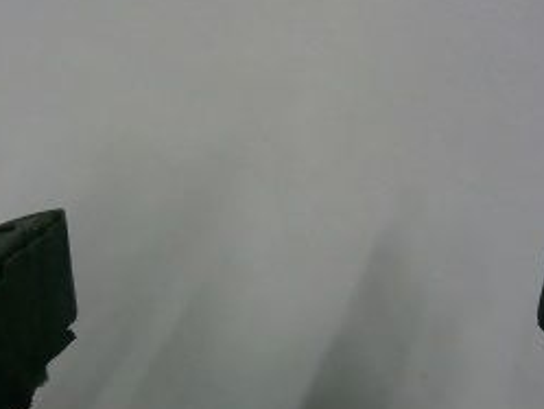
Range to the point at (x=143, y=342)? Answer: 12.8cm
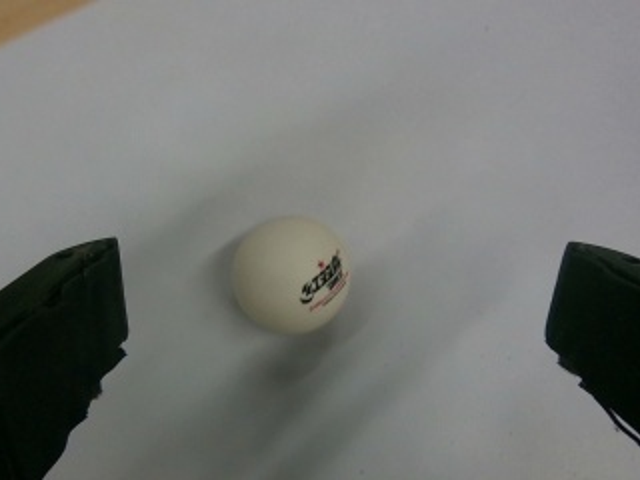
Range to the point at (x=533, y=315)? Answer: 17.2cm
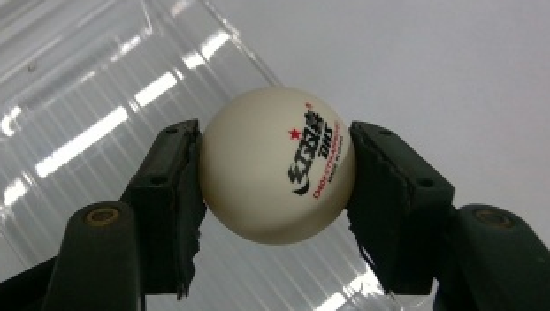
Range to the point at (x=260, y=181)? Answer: 8.5cm
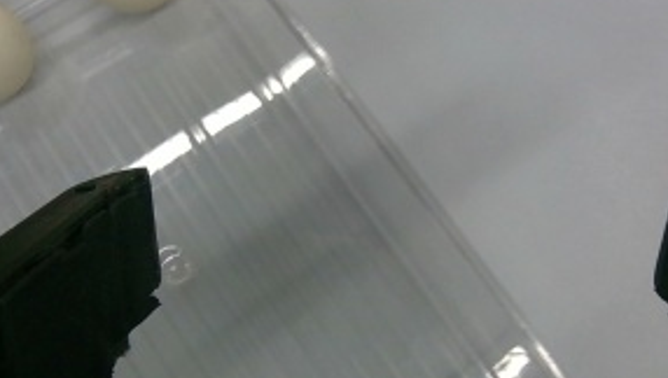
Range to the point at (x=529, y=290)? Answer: 20.1cm
